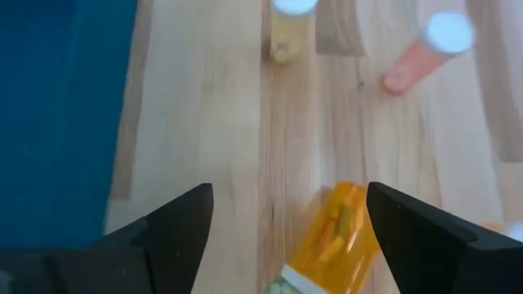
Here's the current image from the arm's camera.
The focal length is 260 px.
What lateral offset separates the small amber medicine bottle from the gripper's fingertips?
35 millimeters to the right.

How big a vertical shift, in the end effector's frame, aims the gripper at the small amber medicine bottle?
48 millimeters down.

Given the gripper's current pointing direction, how far ahead of the fingertips is the small amber medicine bottle?
32 millimeters.

